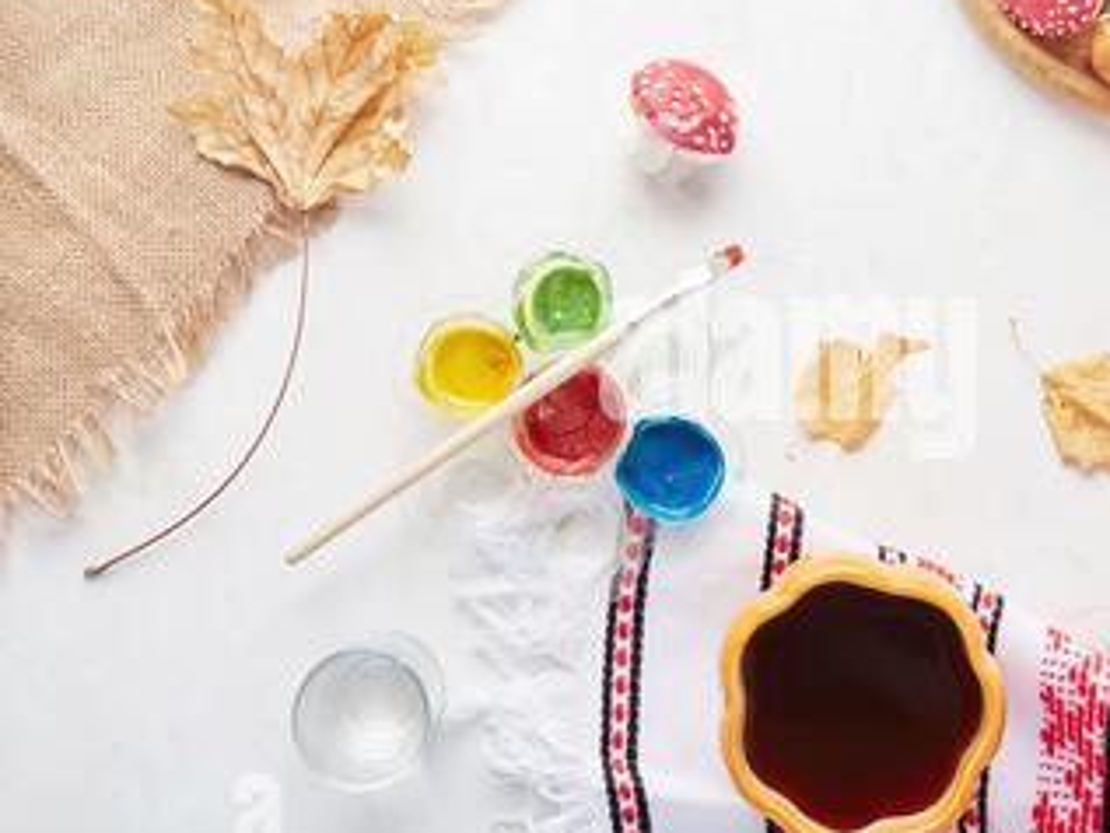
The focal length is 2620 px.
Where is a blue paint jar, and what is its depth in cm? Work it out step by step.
Position in the image: (670, 467)
Edge pixels: (621, 463), (726, 474)
Span in pixels = √((726 - 621)² + (474 - 463)²) = 106 px
True span ≈ 3.6 cm
Distance = focal length · true span / span in pixels = 2620 · 3.6 / 106 = 89.0 cm
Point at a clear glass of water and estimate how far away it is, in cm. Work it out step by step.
Position in the image: (369, 712)
Edge pixels: (316, 771), (425, 649)
Span in pixels = √((425 - 316)² + (771 - 649)²) = 164 px
True span ≈ 5.5 cm
Distance = focal length · true span / span in pixels = 2620 · 5.5 / 164 = 87.9 cm
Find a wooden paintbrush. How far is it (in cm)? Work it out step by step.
Position in the image: (519, 400)
Edge pixels: (288, 561), (740, 250)
Span in pixels = √((740 - 288)² + (561 - 250)²) = 549 px
True span ≈ 17.8 cm
Distance = focal length · true span / span in pixels = 2620 · 17.8 / 549 = 84.9 cm
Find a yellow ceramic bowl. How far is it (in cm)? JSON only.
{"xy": [968, 761], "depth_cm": 82.7}
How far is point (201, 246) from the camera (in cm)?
89.0
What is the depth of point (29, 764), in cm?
88.7
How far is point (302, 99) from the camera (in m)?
0.885
